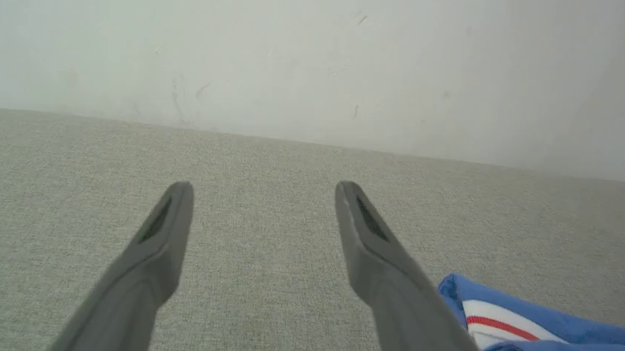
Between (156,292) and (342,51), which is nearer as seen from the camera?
(156,292)

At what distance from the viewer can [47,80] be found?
47.9cm

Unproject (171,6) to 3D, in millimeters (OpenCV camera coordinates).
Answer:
(-180, -218, 442)

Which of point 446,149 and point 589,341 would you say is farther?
point 446,149

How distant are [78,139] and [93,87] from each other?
20.8 centimetres

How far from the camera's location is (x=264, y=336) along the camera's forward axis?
0.195 m

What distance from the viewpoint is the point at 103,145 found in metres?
0.328

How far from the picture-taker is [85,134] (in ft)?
1.122

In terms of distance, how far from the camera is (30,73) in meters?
0.470

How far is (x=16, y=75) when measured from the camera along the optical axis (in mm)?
470

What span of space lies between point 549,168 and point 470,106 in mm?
208

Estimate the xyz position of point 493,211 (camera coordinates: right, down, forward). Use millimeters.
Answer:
(170, 34, 356)

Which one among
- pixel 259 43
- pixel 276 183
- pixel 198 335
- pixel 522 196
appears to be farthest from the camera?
pixel 259 43

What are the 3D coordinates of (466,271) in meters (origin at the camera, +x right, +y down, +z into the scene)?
(0.110, 0.069, 0.271)

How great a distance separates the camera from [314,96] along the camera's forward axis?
0.531 metres

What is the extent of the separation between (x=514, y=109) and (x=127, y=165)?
552 millimetres

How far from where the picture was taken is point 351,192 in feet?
0.333

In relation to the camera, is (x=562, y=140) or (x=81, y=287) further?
(x=562, y=140)

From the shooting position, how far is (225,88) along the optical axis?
512 millimetres

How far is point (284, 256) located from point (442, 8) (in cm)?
40.5

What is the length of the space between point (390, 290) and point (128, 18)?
50.4 cm

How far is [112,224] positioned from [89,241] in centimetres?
1.9

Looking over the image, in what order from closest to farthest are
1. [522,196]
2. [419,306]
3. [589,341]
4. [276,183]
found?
[419,306] < [589,341] < [276,183] < [522,196]
